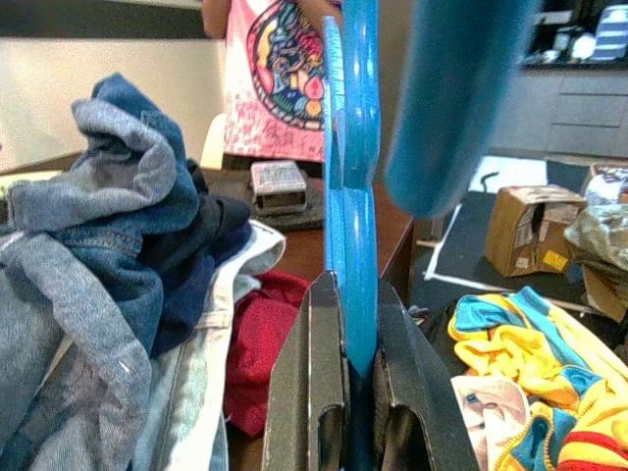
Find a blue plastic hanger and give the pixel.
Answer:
[349, 196]

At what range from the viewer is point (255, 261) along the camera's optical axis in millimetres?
402

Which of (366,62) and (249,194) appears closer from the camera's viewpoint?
(366,62)

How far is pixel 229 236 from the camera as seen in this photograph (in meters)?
0.389

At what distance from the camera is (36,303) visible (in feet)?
0.846

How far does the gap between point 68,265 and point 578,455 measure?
1.314ft

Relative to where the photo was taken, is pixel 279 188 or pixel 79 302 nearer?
pixel 79 302

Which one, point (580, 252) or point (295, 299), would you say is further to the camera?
point (580, 252)

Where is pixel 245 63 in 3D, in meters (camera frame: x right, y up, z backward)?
(-0.169, 0.415, -0.983)

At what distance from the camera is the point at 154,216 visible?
1.001 ft

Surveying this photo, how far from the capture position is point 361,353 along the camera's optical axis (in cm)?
7.5

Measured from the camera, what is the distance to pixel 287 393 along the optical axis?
6.9 centimetres

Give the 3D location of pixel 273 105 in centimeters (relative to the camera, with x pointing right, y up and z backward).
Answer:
(-9.9, 30.5, -96.6)

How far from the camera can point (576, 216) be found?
1.574m

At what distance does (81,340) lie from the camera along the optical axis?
0.234 m

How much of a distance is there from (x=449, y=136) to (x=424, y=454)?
0.167ft

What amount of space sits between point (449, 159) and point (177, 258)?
0.291 metres

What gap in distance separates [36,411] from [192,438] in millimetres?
92
